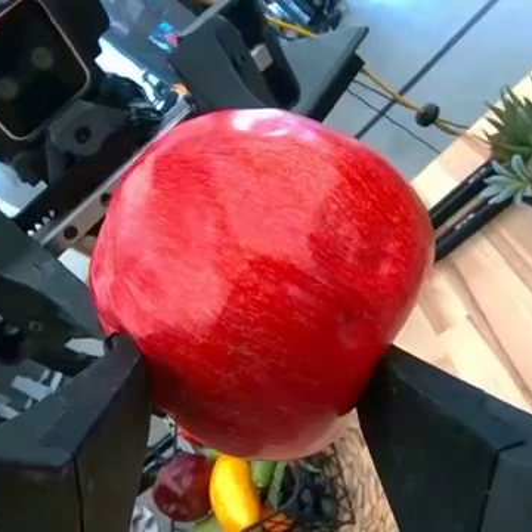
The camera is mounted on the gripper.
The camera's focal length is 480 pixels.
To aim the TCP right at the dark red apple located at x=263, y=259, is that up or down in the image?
Up

